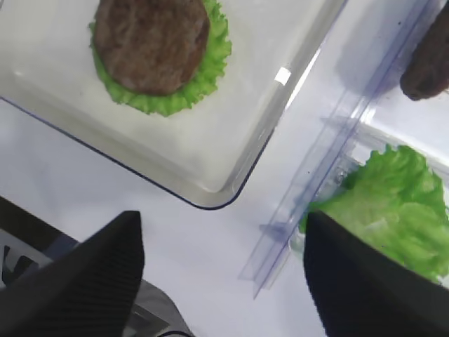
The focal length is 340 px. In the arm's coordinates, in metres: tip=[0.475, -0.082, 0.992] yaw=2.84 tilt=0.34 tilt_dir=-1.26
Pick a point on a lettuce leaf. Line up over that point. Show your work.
Lettuce leaf: pixel (201, 86)
Where the gripper would land: (265, 167)
Error right in the image ~ -0.050 m
Error up in the image ~ 0.067 m
Image right, in the arm's axes = (cos(yaw), sin(yaw)) = (cos(2.84), sin(2.84)) = (-0.955, 0.297)
Image up, in the arm's axes = (-sin(yaw), cos(yaw)) = (-0.297, -0.955)
Move = error right * image right + error up * image up = -0.050 * (-0.955, 0.297) + 0.067 * (-0.297, -0.955) = (0.028, -0.079) m
Target = tip + move = (0.475, -0.082) + (0.028, -0.079) = (0.503, -0.161) m
Distance to move = sqrt(0.028**2 + (-0.079)**2) = 0.084 m
Lined up already (within 0.02 m)? 0.084 >= 0.02, so no
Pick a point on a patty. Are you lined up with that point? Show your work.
Patty: pixel (150, 42)
Where the gripper would land: (265, 167)
Error right in the image ~ -0.085 m
Error up in the image ~ 0.097 m
Image right, in the arm's axes = (cos(yaw), sin(yaw)) = (cos(2.84), sin(2.84)) = (-0.955, 0.297)
Image up, in the arm's axes = (-sin(yaw), cos(yaw)) = (-0.297, -0.955)
Move = error right * image right + error up * image up = -0.085 * (-0.955, 0.297) + 0.097 * (-0.297, -0.955) = (0.052, -0.118) m
Target = tip + move = (0.475, -0.082) + (0.052, -0.118) = (0.527, -0.200) m
Distance to move = sqrt(0.052**2 + (-0.118)**2) = 0.129 m
Lined up (within 0.02 m)? 0.129 >= 0.02, so no
